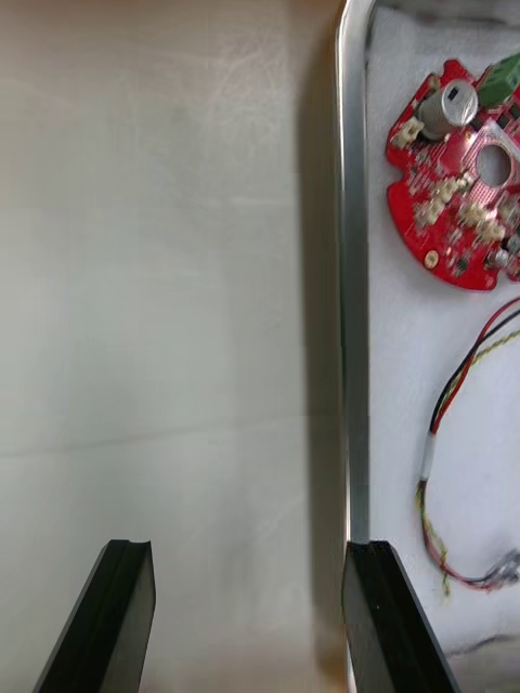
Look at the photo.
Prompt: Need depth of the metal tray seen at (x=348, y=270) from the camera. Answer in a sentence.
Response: The distance from the camera to the metal tray seen at (x=348, y=270) is 16.7 cm.

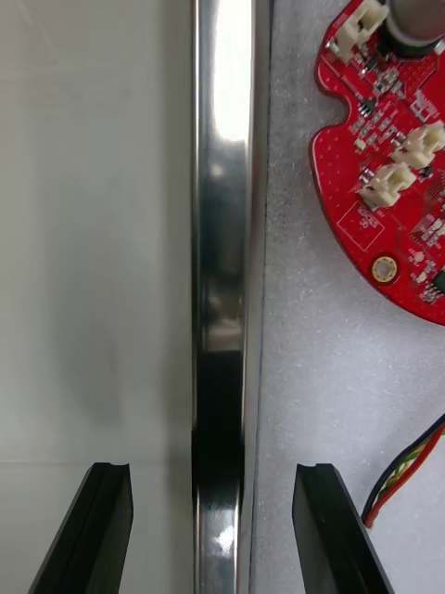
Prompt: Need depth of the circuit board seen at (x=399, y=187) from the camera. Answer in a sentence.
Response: The distance from the camera to the circuit board seen at (x=399, y=187) is 7.5 cm.

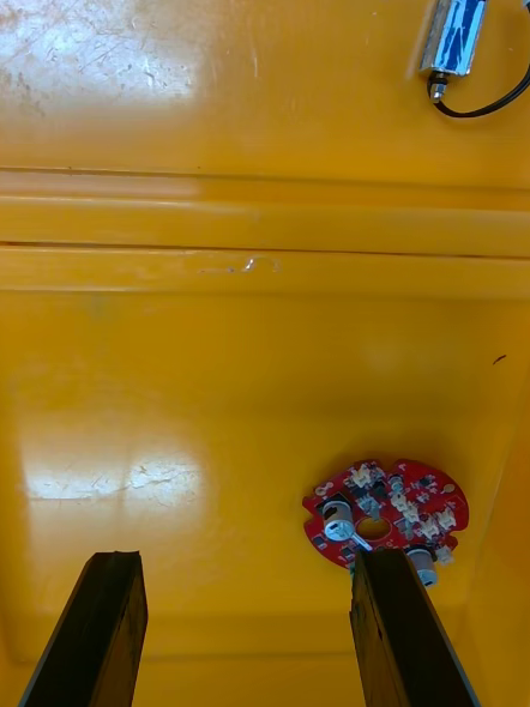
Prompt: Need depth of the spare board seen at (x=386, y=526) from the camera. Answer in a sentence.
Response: The distance from the camera to the spare board seen at (x=386, y=526) is 28.0 cm.

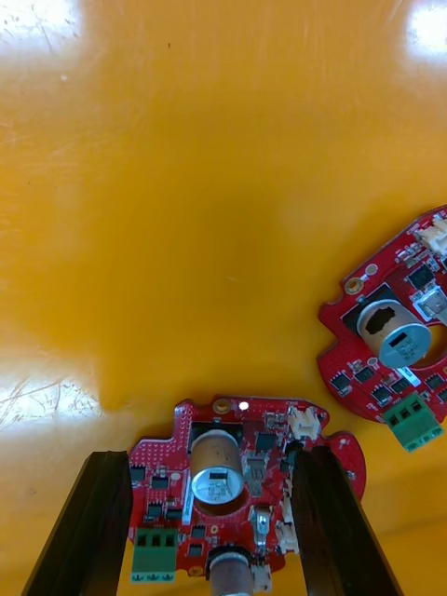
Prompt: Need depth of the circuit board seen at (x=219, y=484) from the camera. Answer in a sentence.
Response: The distance from the camera to the circuit board seen at (x=219, y=484) is 10.7 cm.

